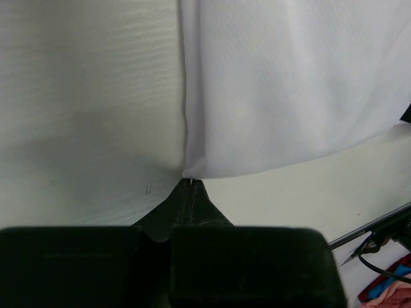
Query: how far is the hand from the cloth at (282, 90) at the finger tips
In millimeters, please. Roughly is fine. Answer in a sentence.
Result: The Euclidean distance from the gripper fingertips to the cloth at (282, 90) is 73 mm.
